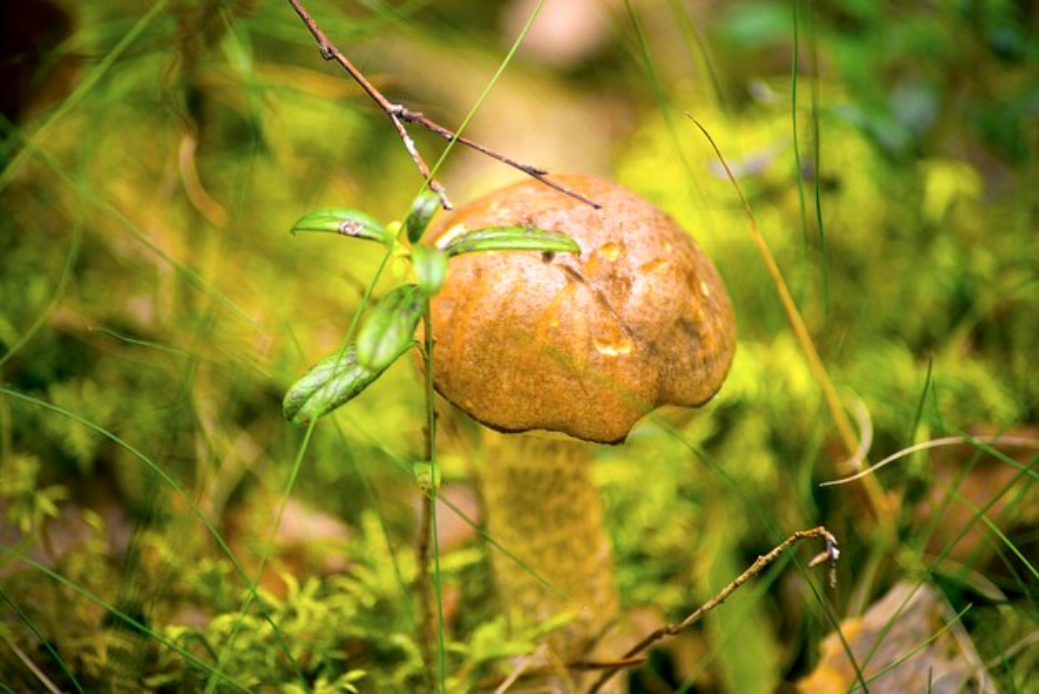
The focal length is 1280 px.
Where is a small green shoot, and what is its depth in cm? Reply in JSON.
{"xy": [399, 301], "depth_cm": 21.3}
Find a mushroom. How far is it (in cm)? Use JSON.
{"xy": [571, 377], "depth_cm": 24.0}
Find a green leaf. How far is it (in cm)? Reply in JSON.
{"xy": [512, 241], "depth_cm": 22.2}
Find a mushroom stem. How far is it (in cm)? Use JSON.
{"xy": [548, 538], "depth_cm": 28.9}
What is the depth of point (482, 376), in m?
0.242
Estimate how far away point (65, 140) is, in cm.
40.4
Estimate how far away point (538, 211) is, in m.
0.255
